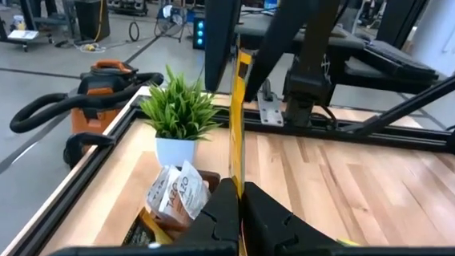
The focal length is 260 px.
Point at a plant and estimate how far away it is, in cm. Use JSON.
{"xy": [179, 109], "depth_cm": 38.2}
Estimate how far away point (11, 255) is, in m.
0.28
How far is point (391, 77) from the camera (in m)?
0.79
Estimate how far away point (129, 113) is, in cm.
56.6
